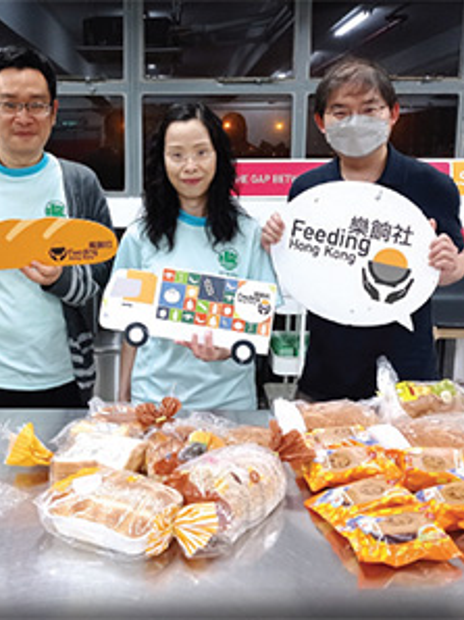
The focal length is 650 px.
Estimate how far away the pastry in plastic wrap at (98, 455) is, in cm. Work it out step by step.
Endpoints: (52, 460), (146, 447)
True span ~ 17.2 cm
Apparent span = sqrt((146 - 52)**2 + (460 - 447)**2) = 95 px
Distance from the camera = focal length * true span / apparent span = 650 * 17.2 / 95 = 117.7 cm
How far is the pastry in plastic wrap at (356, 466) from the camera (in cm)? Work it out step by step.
Endpoints: (302, 476), (395, 458)
True span ~ 16.9 cm
Apparent span = sqrt((395 - 302)**2 + (476 - 458)**2) = 95 px
Distance from the camera = focal length * true span / apparent span = 650 * 16.9 / 95 = 115.6 cm
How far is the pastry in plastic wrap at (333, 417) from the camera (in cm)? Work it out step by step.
Endpoints: (301, 416), (376, 413)
True span ~ 15.8 cm
Apparent span = sqrt((376 - 301)**2 + (416 - 413)**2) = 75 px
Distance from the camera = focal length * true span / apparent span = 650 * 15.8 / 75 = 136.9 cm
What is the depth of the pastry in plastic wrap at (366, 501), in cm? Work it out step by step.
Endpoints: (315, 513), (403, 486)
True span ~ 14.8 cm
Apparent span = sqrt((403 - 315)**2 + (513 - 486)**2) = 92 px
Distance from the camera = focal length * true span / apparent span = 650 * 14.8 / 92 = 104.6 cm
